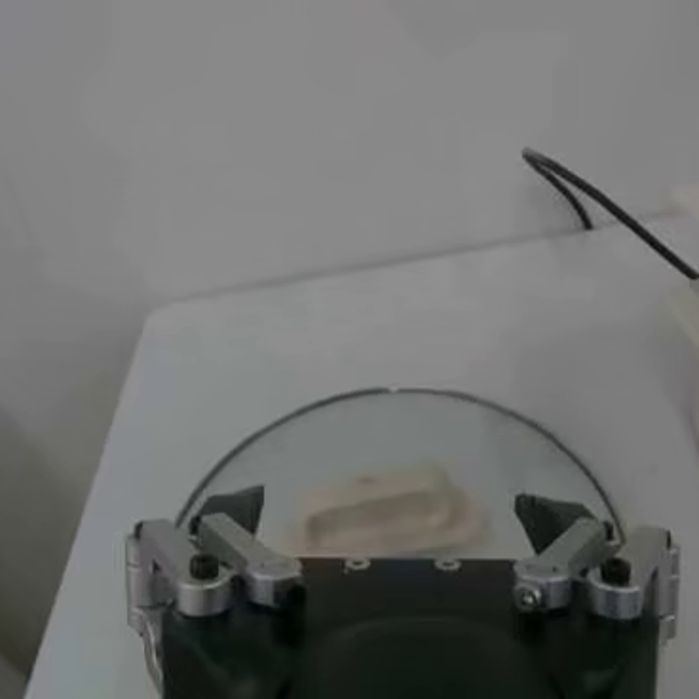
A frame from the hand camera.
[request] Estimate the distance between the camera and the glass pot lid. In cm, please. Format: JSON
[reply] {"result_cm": 33.0}
